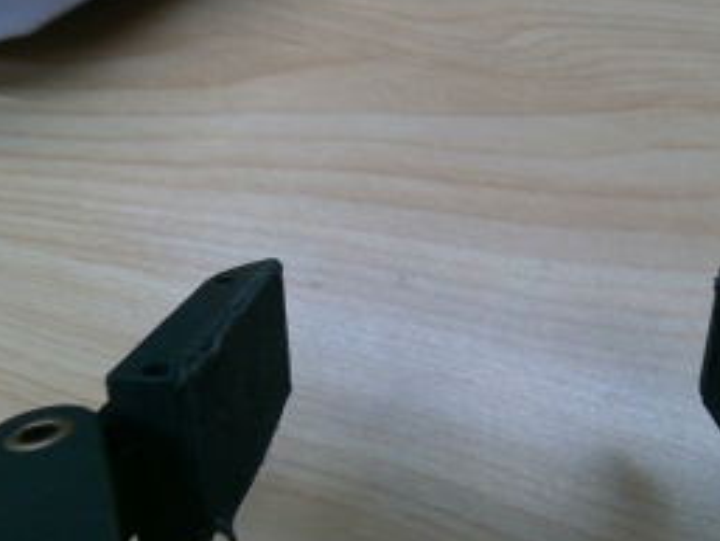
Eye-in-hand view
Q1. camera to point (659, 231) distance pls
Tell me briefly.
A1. The camera sees point (659, 231) at a depth of 138 mm.

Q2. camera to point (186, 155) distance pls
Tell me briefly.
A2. The camera sees point (186, 155) at a depth of 171 mm.

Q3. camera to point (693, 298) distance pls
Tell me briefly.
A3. The camera sees point (693, 298) at a depth of 128 mm.

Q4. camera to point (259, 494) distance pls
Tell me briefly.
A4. The camera sees point (259, 494) at a depth of 119 mm.

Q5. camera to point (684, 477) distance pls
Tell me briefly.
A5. The camera sees point (684, 477) at a depth of 108 mm.

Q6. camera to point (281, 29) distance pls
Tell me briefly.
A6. The camera sees point (281, 29) at a depth of 196 mm.

